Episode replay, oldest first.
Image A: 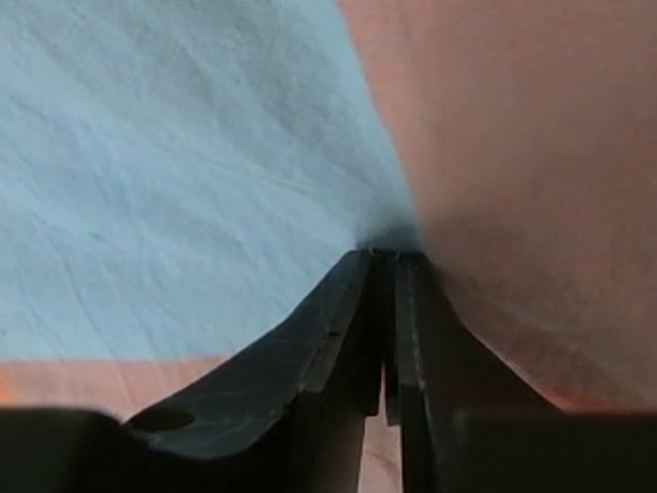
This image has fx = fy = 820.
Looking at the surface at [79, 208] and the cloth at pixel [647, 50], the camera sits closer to the cloth at pixel [647, 50].
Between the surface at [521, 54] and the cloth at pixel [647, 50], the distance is 0.018 meters.
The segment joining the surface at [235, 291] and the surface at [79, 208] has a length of 0.032 meters.
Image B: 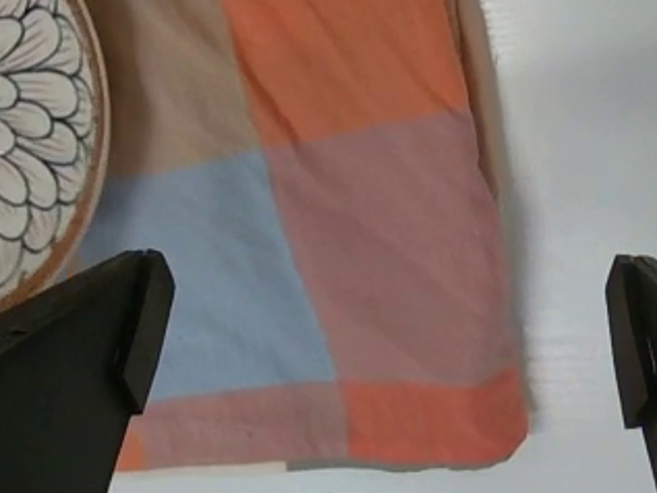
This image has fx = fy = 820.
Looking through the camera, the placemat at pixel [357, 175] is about 0.316 meters away.
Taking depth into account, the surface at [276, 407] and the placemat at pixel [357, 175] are 0.114 meters apart.
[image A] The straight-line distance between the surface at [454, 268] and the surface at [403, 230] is 0.011 meters.
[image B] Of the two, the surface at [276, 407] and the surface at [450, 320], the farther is the surface at [276, 407].
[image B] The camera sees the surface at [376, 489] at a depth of 0.373 meters.
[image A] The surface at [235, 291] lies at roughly 0.155 meters from the camera.
